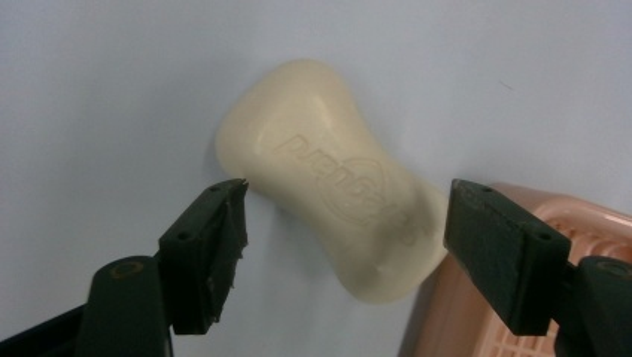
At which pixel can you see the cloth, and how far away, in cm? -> not in frame
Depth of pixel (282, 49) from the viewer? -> 12.7 cm
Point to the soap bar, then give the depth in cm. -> (339, 185), 11.9 cm
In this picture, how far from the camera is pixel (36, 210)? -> 12.3 cm
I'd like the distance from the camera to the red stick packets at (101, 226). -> can't see any red stick packets
